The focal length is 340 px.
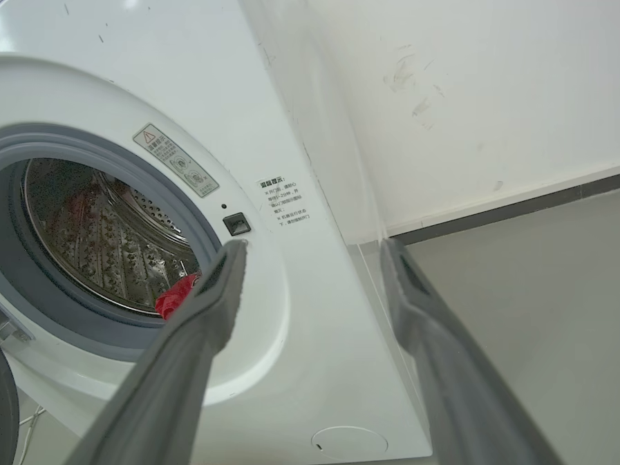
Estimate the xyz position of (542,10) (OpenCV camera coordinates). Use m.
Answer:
(0.476, -0.455, 0.671)

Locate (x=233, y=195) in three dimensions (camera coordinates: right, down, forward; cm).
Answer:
(-7.4, -3.6, 32.6)

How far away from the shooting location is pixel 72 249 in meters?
0.579

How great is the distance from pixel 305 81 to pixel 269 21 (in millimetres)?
89

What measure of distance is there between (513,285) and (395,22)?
62.9cm

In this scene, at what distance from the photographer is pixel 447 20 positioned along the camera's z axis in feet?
2.324

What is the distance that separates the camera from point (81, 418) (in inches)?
22.32

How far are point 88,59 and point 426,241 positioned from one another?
0.913 meters

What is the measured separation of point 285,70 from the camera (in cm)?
28.4

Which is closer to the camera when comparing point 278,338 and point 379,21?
point 278,338

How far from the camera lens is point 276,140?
0.273 meters

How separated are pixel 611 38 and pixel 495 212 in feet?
1.453

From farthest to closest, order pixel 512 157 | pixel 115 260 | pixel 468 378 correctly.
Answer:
pixel 512 157
pixel 115 260
pixel 468 378

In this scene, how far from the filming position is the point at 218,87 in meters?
0.256

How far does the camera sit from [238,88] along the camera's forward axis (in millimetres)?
255

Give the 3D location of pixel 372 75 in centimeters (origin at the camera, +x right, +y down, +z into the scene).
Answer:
(14.6, -36.8, 79.0)

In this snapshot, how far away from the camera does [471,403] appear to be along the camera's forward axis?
63 mm

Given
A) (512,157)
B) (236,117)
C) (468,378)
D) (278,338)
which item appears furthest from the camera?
(512,157)

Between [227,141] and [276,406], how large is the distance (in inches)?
14.84

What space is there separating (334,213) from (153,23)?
20.3 cm

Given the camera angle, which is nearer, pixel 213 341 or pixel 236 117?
pixel 213 341

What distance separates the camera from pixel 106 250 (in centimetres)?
67.4

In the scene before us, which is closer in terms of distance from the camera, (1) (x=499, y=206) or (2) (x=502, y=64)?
(2) (x=502, y=64)
